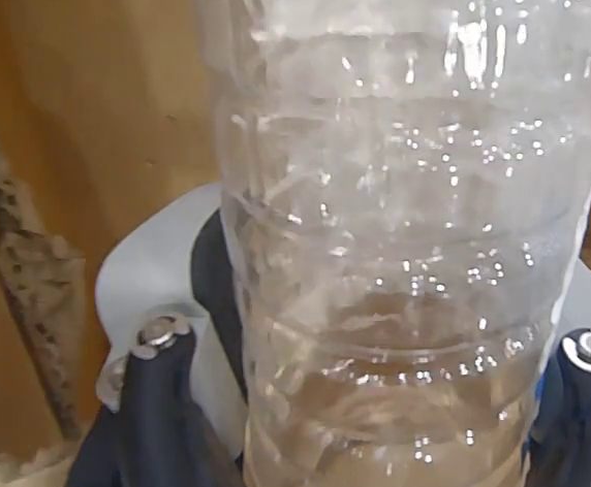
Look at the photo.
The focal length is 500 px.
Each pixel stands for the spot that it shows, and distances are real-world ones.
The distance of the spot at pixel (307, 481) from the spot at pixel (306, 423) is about 1.1 cm.
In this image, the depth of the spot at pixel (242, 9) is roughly 7.0 cm.
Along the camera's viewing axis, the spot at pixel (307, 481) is 9.2 cm out.
